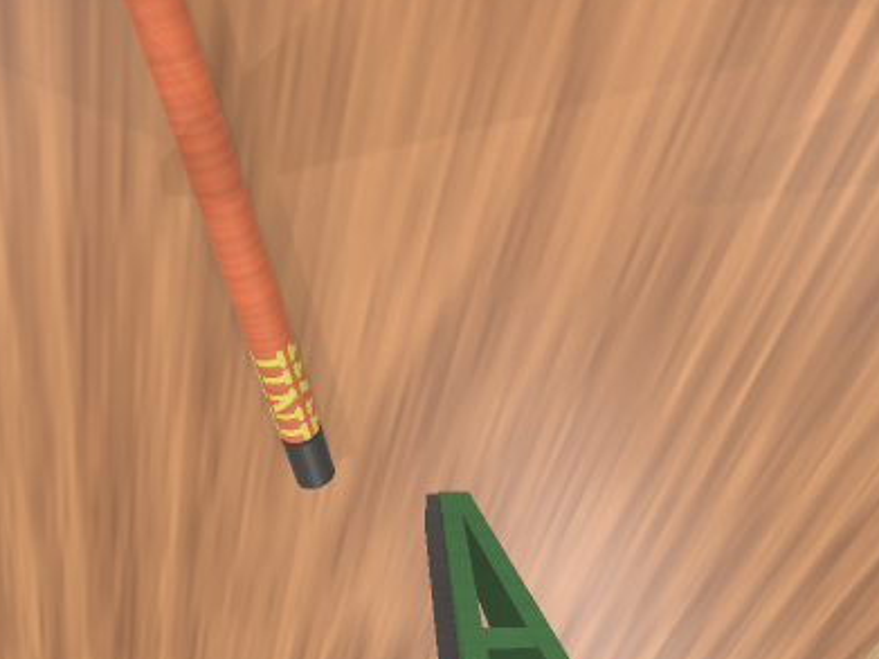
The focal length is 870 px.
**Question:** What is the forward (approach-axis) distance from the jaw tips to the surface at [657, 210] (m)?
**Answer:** Roughly 0.047 m ahead of the tips.

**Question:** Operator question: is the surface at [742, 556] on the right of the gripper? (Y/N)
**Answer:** Y

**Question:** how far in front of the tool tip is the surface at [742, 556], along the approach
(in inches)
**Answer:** 1.9 in ahead.

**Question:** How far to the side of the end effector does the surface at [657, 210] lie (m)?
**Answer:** Best guess: 0.073 m right.

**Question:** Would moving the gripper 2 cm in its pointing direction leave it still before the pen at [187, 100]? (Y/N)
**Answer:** Y

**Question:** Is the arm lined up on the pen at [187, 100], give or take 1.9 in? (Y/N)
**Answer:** Y

